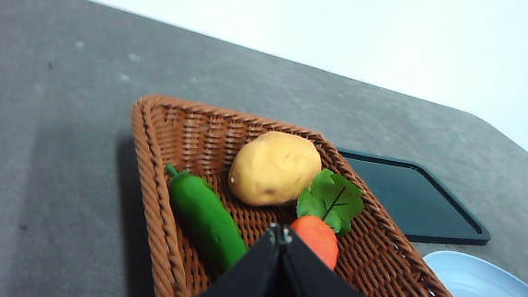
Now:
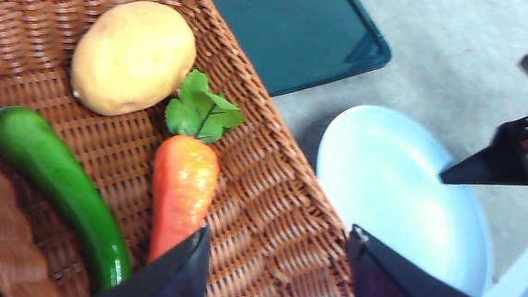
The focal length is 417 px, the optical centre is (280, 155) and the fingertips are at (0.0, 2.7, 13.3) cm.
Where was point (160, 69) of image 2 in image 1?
[298, 167]
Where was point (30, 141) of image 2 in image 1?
[199, 192]
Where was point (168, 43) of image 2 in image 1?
[305, 152]
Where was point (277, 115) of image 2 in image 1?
[391, 220]
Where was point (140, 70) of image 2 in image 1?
[284, 163]
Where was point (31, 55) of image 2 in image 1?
[201, 162]
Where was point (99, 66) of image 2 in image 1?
[257, 156]
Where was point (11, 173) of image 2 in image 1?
[177, 224]
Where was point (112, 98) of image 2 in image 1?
[260, 182]
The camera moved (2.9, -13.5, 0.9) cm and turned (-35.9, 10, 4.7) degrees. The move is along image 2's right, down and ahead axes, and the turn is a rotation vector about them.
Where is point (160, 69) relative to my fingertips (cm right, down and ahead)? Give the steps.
In image 1: (298, 167)
Lens distortion: small
With the camera's turn undone = (298, 167) rotated by (35.9, -10, -4.7) degrees = (207, -129)
Disparity in y = -129 - 69 = -198 px
Pixels from centre = -129 - 155 = -284 px
Depth = (focal length * move down - pixels from centre * move ahead) / disparity = (417 * (-13.5) - (-284) * 0.9) / (-198) = (-5629.5 - (-255.6)) / (-198) = -5373.9 / (-198) = 27.1 cm
Right of the camera = (x - centre x) * depth / focal length = (160 - 280) * 27.1 / 417 = -7.8 cm
Down from the camera = (y - centre y) * depth / focal length = (69 - 155) * 27.1 / 417 = -5.6 cm
Offset = (right, down, depth) - fingertips = (-7.8, -5.6, 27.1) - (0.0, 2.7, 13.3) = (-7.8, -8.3, 13.8) cm
Between the fingers? no
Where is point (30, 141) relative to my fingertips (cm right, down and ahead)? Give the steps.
In image 1: (199, 192)
Lens distortion: small
With the camera's turn undone = (199, 192) rotated by (35.9, -10, -4.7) degrees = (89, -88)
Disparity in y = -88 - 141 = -229 px
Pixels from centre = -88 - 155 = -243 px
Depth = (focal length * move down - pixels from centre * move ahead) / disparity = (417 * (-13.5) - (-243) * 0.9) / (-229) = (-5629.5 - (-218.7)) / (-229) = -5410.8 / (-229) = 23.6 cm
Right of the camera = (x - centre x) * depth / focal length = (30 - 280) * 23.6 / 417 = -14.1 cm
Down from the camera = (y - centre y) * depth / focal length = (141 - 155) * 23.6 / 417 = -0.8 cm
Offset = (right, down, depth) - fingertips = (-14.1, -0.8, 23.6) - (0.0, 2.7, 13.3) = (-14.1, -3.5, 10.3) cm
Between the fingers? no
